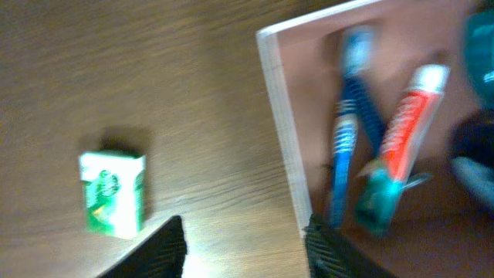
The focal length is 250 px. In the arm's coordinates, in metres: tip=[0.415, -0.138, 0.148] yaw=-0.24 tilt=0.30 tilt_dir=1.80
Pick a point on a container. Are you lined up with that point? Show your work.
Container: at (282, 154)
Spot straight below the gripper: (268, 145)
Offset right in the image ≈ 0.013 m
Offset up in the image ≈ -0.008 m
Image right, in the arm's axes = (cos(yaw), sin(yaw)) = (cos(-0.24), sin(-0.24)) = (0.971, -0.238)
Image up, in the arm's axes = (-sin(yaw), cos(yaw)) = (0.238, 0.971)
Move = offset right × image right + offset up × image up = 0.013 × (0.971, -0.238) + (-0.008) × (0.238, 0.971) = (0.011, -0.011) m
New position = tip + move = (0.415, -0.138) + (0.011, -0.011) = (0.426, -0.149) m
Distance to move = √(0.011² + (-0.011)²) = 0.016 m
Lined up (within 0.02 m)? 0.016 < 0.02, so yes
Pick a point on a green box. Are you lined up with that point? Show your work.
Green box: at (113, 192)
Spot straight below the gripper: (268, 145)
Offset right in the image ≈ -0.149 m
Offset up in the image ≈ -0.047 m
Image right, in the arm's axes = (cos(yaw), sin(yaw)) = (cos(-0.24), sin(-0.24)) = (0.971, -0.238)
Image up, in the arm's axes = (-sin(yaw), cos(yaw)) = (0.238, 0.971)
Move = offset right × image right + offset up × image up = -0.149 × (0.971, -0.238) + (-0.047) × (0.238, 0.971) = (-0.156, -0.010) m
New position = tip + move = (0.415, -0.138) + (-0.156, -0.010) = (0.259, -0.148) m
Distance to move = √((-0.156)² + (-0.010)²) = 0.156 m
Lined up (within 0.02 m)? 0.156 ≥ 0.02, so no
